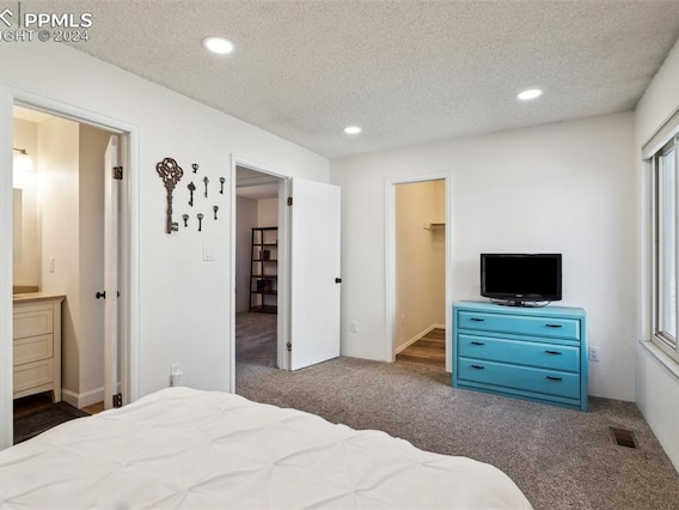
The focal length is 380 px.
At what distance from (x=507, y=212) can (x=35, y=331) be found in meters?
4.39

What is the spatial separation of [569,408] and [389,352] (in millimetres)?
1855

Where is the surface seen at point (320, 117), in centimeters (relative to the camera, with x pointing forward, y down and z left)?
(342, -124, 17)

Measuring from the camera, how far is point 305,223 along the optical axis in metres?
4.21

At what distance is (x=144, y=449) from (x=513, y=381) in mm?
3071

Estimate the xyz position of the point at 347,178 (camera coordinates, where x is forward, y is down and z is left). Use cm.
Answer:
(477, -96, -9)

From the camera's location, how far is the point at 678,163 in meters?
2.51

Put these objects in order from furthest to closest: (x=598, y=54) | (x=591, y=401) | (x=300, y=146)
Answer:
1. (x=300, y=146)
2. (x=591, y=401)
3. (x=598, y=54)

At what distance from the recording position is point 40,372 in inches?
121

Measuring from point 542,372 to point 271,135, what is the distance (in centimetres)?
332

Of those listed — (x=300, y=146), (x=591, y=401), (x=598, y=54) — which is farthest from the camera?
(x=300, y=146)

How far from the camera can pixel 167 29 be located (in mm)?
2044

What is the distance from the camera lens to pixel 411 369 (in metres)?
4.19

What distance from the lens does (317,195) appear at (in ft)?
14.4

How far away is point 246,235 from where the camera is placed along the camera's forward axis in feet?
27.9

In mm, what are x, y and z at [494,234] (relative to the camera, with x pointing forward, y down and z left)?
(3888, -213, -1562)

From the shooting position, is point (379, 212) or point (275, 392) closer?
point (275, 392)

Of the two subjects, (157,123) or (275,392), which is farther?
(275,392)

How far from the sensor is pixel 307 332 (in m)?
4.22

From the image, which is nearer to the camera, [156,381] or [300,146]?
[156,381]

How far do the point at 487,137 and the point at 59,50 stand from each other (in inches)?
142

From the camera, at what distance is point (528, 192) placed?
3.74 metres

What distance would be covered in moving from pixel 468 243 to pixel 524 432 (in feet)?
6.21
